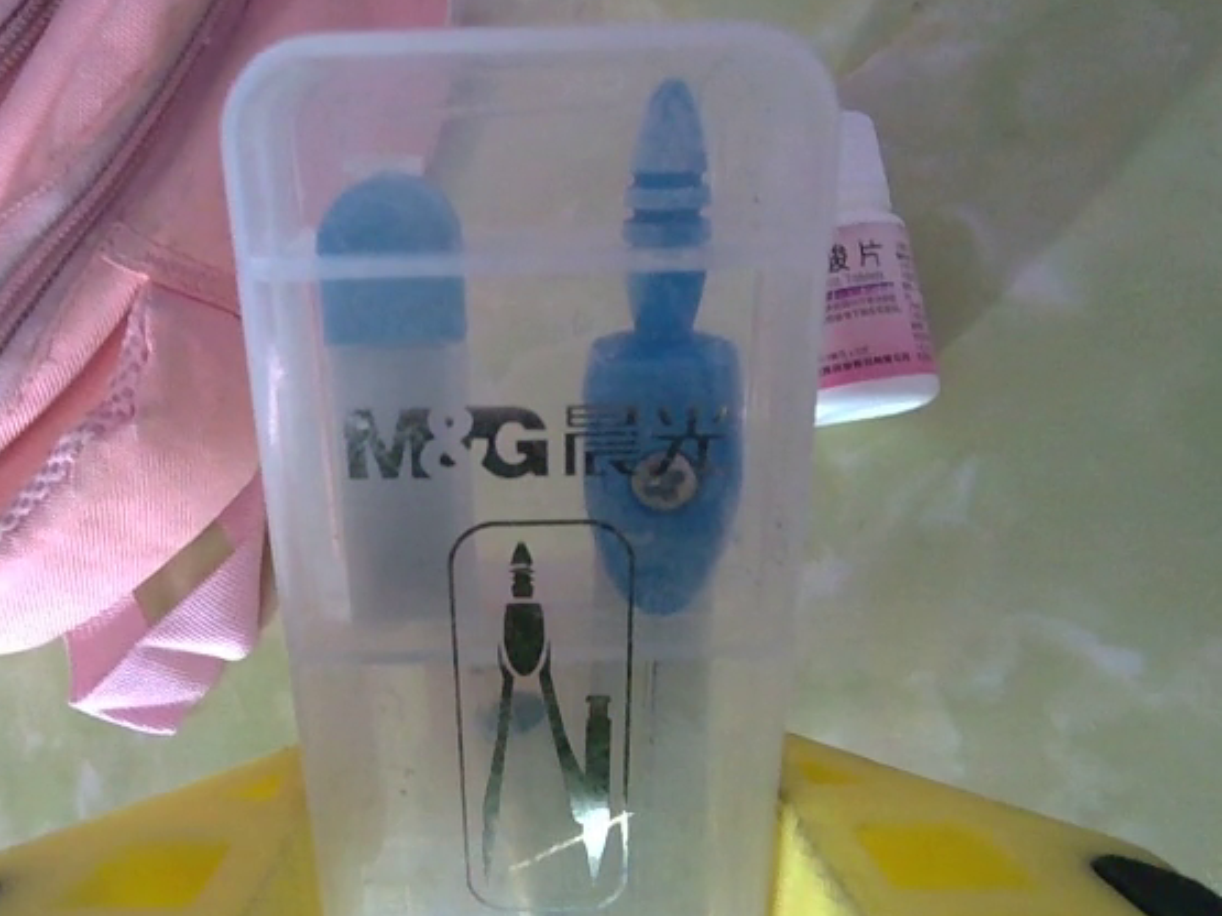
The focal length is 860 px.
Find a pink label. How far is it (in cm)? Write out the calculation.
Location: (875, 311)
Endpoints: (856, 225), (878, 378)
Size in the image = √((878 − 856)² + (378 − 225)²) = 155 px
Actual size ≈ 2.6 cm
Distance from the camera = focal length × actual size / size in the image = 860 × 2.6 / 155 = 14.4 cm
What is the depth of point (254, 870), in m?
0.07
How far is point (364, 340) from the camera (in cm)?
6.3
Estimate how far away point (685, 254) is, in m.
0.06
